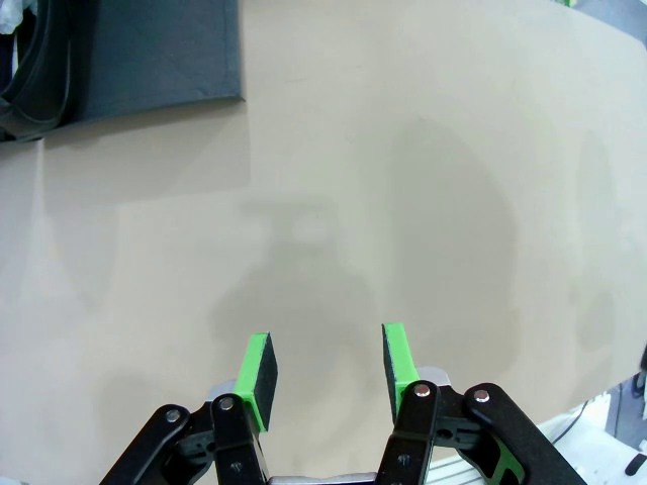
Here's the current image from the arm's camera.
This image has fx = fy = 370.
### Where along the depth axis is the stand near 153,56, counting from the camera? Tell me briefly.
I'd say 0.243 m.

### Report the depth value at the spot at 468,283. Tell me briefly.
It's about 0.365 m away.

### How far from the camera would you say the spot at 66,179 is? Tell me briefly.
I'd say 0.296 m.

